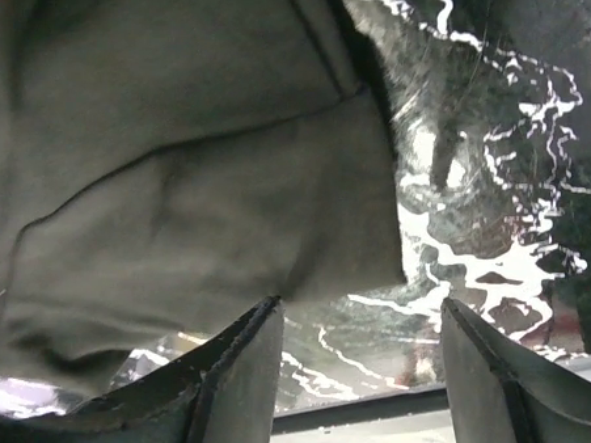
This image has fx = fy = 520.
How far off is the black cloth near <165, 143> from whoever took this picture (millimeters)?
Answer:
122 mm.
How much do the fingers need to go left or right to get in line with the black cloth near <165, 143> (millimeters)?
Answer:
Left 46 mm.
